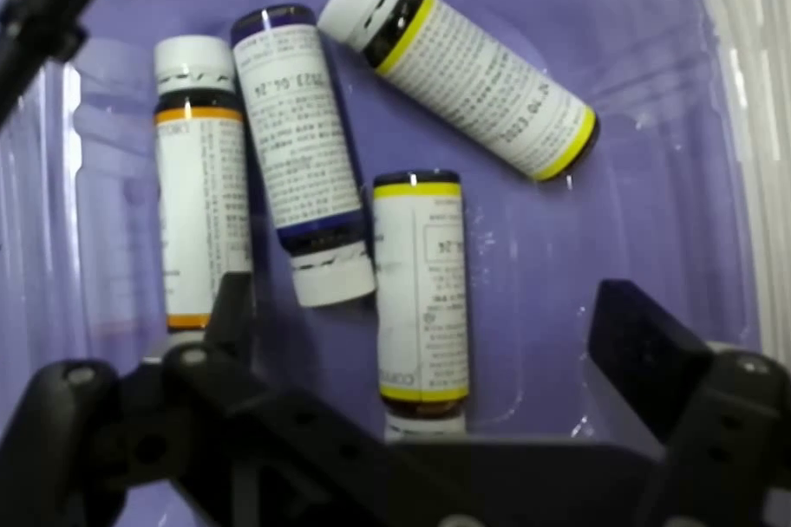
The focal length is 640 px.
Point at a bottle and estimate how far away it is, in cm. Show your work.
Pixel: (437, 56)
Edges: (433, 110), (487, 34)
Apparent span = sqrt((487 - 433)^2 + (110 - 34)^2) = 93 px
True span ≈ 2.3 cm
Depth = focal length * true span / apparent span = 640 * 2.3 / 93 = 15.8 cm
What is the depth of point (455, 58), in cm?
15.9
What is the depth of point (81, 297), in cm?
18.7
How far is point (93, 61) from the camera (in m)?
0.190
